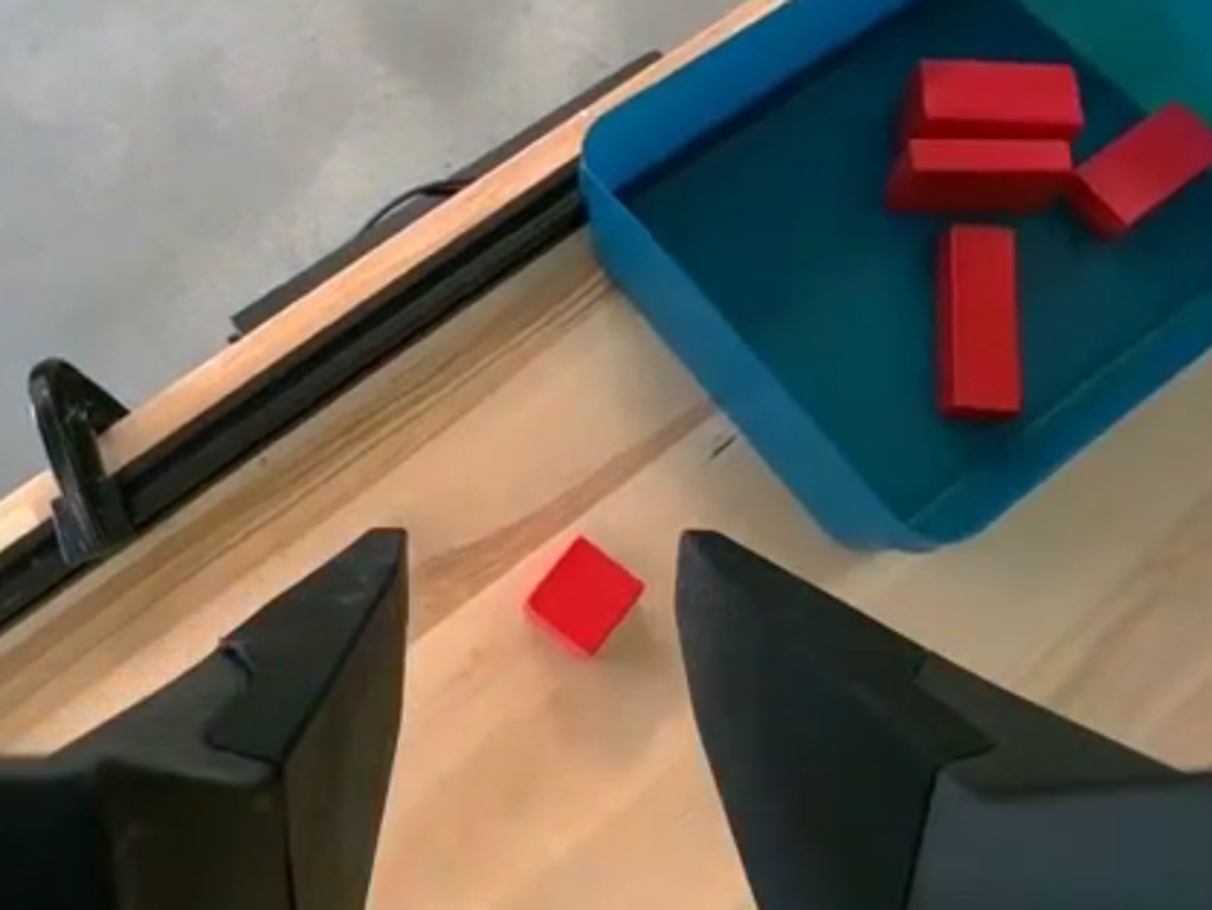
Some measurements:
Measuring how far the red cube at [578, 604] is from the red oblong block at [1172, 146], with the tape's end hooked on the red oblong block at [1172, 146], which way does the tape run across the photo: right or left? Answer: left
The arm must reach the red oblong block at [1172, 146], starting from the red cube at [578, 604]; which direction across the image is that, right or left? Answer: right
